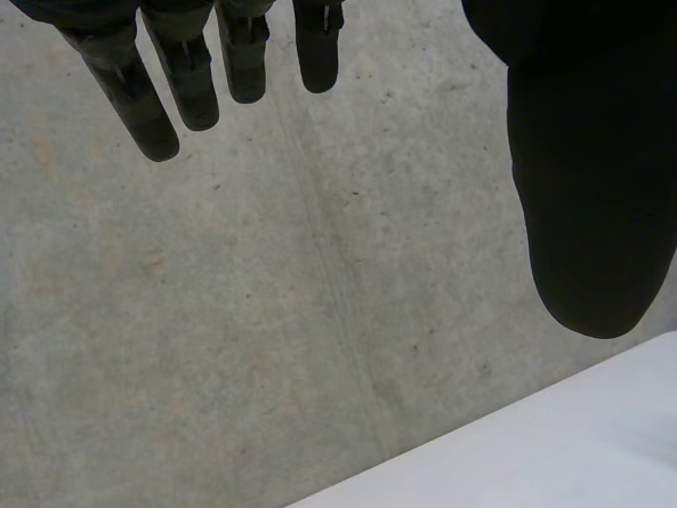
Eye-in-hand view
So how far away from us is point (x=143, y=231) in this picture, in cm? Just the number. 64.0
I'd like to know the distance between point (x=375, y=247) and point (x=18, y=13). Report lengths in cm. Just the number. 61.0
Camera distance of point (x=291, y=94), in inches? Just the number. 28.2
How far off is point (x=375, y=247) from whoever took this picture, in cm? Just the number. 73.5
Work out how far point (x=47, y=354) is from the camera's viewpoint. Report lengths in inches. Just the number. 23.4
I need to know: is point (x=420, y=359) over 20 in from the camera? yes
